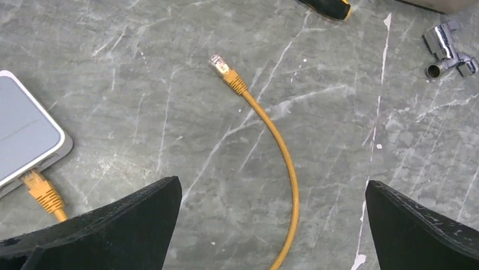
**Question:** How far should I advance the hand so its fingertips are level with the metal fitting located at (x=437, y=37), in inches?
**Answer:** About 11.4 in.

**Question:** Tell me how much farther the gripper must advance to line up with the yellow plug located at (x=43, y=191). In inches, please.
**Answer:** About 1.6 in.

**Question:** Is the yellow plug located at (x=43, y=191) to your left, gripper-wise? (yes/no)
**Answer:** Yes.

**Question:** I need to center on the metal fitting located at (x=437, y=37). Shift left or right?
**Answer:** Right.

